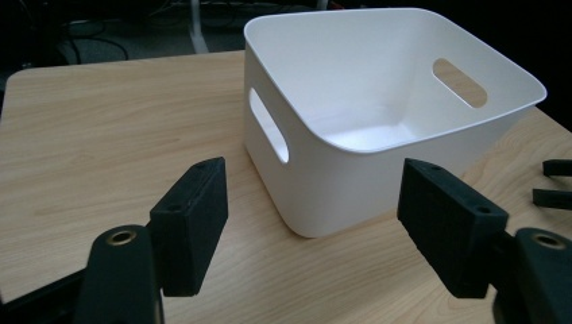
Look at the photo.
Input: Please report the distance between the lens and the spot at <428, 37>. Measure in millimetres. Number only.
Output: 367
Input: The spot at <288, 274> closer than 570 mm to the lens?
Output: yes
Input: the depth at the spot at <49, 131> in millimetres? Number only.
Output: 333
Input: Tell me if the spot at <445, 277> is beyond 100 mm from the camera.
Output: no
Input: The spot at <530, 104> — depth in millimetres? Number only.
Output: 252
Input: Compute the depth of the spot at <387, 308> in camera coordinates. Measure in millimetres. Number only.
Output: 270
